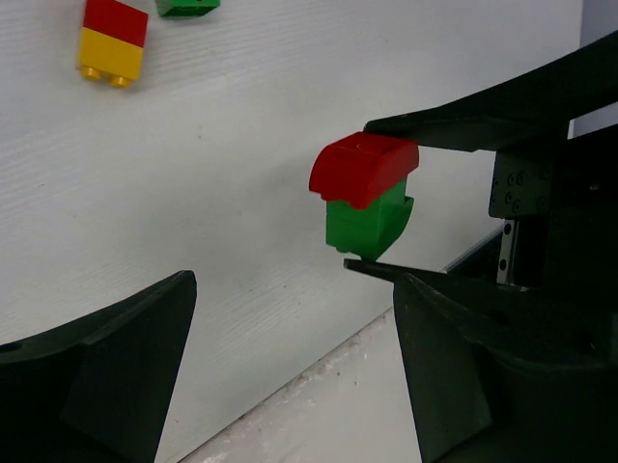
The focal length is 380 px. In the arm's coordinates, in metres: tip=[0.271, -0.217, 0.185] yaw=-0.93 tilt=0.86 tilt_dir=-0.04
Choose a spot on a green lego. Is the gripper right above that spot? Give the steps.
Green lego: at (365, 231)
Going straight down, the gripper lands at: (168, 214)
Error right in the image ≈ 0.060 m
Error up in the image ≈ 0.007 m (measured parallel to the ground, though from here the point appears below the landing spot)
Image right, in the arm's axes = (cos(yaw), sin(yaw)) = (cos(-0.93), sin(-0.93)) = (0.598, -0.802)
Image up, in the arm's axes = (-sin(yaw), cos(yaw)) = (0.802, 0.598)
Move = error right * image right + error up * image up = 0.060 * (0.598, -0.802) + 0.007 * (0.802, 0.598) = (0.041, -0.044) m
Goal = tip + move = (0.271, -0.217) + (0.041, -0.044) = (0.312, -0.261) m
Length of the move = sqrt(0.041^2 + (-0.044)^2) = 0.060 m
Lined up (within 0.02 m)? 0.060 >= 0.02, so no
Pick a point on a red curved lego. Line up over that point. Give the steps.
Red curved lego: at (363, 164)
Going straight down, the gripper lands at: (168, 214)
Error right in the image ≈ 0.047 m
Error up in the image ≈ 0.042 m
Image right, in the arm's axes = (cos(yaw), sin(yaw)) = (cos(-0.93), sin(-0.93)) = (0.598, -0.802)
Image up, in the arm's axes = (-sin(yaw), cos(yaw)) = (0.802, 0.598)
Move = error right * image right + error up * image up = 0.047 * (0.598, -0.802) + 0.042 * (0.802, 0.598) = (0.062, -0.013) m
Goal = tip + move = (0.271, -0.217) + (0.062, -0.013) = (0.333, -0.230) m
Length of the move = sqrt(0.062^2 + (-0.013)^2) = 0.063 m
Already lined up (within 0.02 m)? 0.063 >= 0.02, so no
